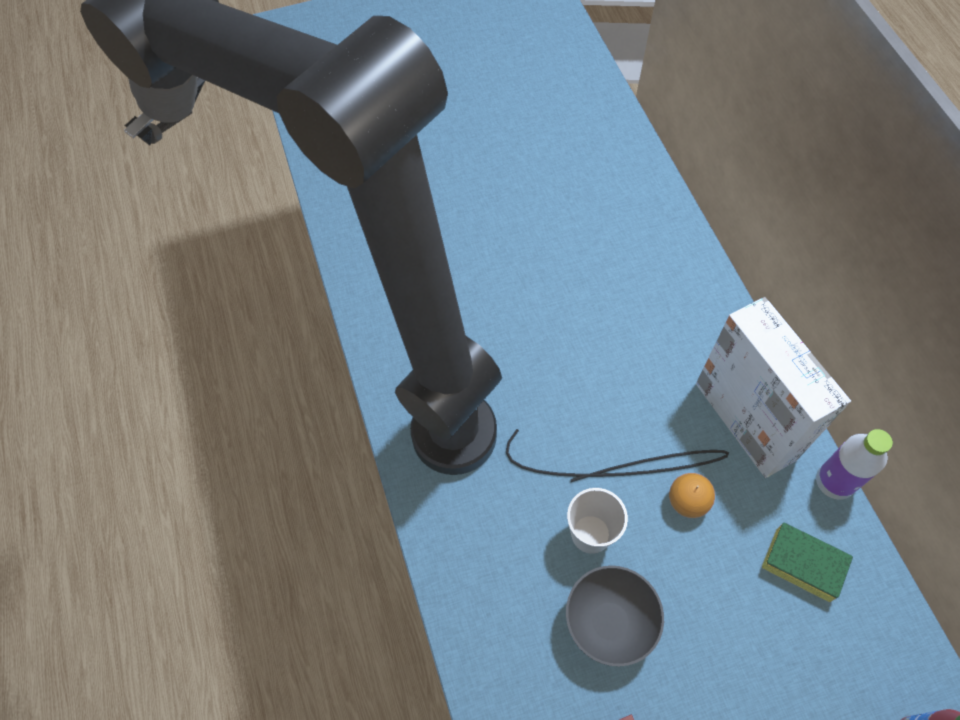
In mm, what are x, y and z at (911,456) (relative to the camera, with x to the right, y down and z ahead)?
(787, 176, 1512)

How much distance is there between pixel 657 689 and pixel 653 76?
1.546m

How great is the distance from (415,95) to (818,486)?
82.8 cm

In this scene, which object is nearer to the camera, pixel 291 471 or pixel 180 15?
pixel 180 15

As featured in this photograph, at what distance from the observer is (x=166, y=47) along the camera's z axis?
78.5 cm

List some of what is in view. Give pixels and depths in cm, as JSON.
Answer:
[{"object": "bowl", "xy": [615, 616], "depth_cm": 108.1}, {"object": "box", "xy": [769, 387], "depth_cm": 104.8}]

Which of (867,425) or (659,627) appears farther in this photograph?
(867,425)

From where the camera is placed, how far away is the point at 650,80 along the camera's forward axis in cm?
210.4

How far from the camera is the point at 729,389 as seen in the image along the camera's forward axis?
1.149 meters

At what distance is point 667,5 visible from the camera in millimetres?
1900

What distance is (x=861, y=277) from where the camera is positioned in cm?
149.8

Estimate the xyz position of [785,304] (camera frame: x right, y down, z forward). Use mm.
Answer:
(658, -120, 1786)

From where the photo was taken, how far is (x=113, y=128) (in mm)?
2619

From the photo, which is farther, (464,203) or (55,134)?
(55,134)

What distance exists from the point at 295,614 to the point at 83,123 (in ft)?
5.680

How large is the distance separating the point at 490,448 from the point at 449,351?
26.8 centimetres

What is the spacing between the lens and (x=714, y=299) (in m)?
1.306

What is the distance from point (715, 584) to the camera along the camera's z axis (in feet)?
3.616
